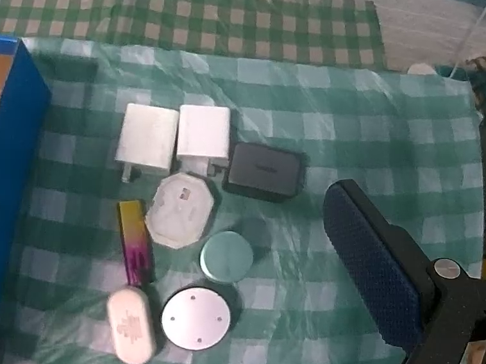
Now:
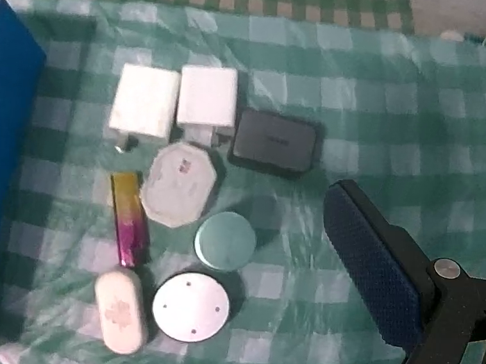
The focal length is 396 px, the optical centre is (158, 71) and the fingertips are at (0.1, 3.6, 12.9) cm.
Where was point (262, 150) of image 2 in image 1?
[253, 177]
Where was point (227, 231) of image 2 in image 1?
[226, 247]
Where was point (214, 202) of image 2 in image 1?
[212, 225]
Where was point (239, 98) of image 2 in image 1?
[231, 132]
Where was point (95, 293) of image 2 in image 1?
[107, 309]
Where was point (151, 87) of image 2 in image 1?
[153, 124]
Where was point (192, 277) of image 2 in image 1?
[195, 291]
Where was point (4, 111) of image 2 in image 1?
[17, 145]
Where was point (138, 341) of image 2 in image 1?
[148, 352]
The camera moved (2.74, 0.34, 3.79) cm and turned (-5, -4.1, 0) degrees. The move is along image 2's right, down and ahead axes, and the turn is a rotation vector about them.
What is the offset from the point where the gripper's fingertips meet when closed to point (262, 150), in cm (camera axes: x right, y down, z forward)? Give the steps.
Same point in image 1: (253, 177)
Lens distortion: too large to triangulate
Estimated depth ≈ 29.1 cm
Right of the camera ≈ 8.0 cm
Down from the camera ≈ 6.1 cm
Offset = (right, down, depth) − fingertips = (8.0, 6.1, 29.1) − (0.1, 3.6, 12.9) = (7.9, 2.5, 16.2) cm
Between the fingers? no
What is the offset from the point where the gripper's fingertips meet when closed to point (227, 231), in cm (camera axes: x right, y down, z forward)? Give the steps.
Same point in image 1: (226, 247)
Lens distortion: too large to triangulate
Estimated depth ≈ 24.9 cm
Right of the camera ≈ 4.7 cm
Down from the camera ≈ 10.8 cm
Offset = (right, down, depth) − fingertips = (4.7, 10.8, 24.9) − (0.1, 3.6, 12.9) = (4.6, 7.2, 12.0) cm
Between the fingers? no
